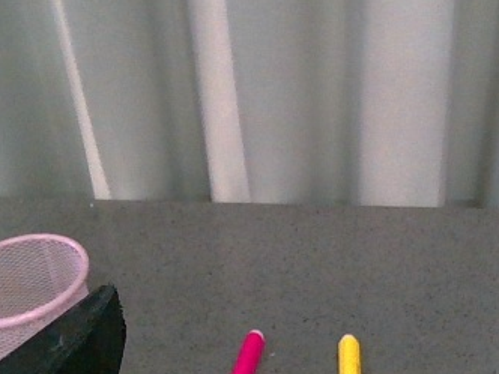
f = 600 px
Prompt: Panning which way, left or right, would carry the cup out of view before it ever reaches the centre?
A. right
B. left
Response: A

Prompt: Swinging the camera to the left, is the cup lost from view earlier or later than the middle of the current shot?
A. earlier
B. later
Response: B

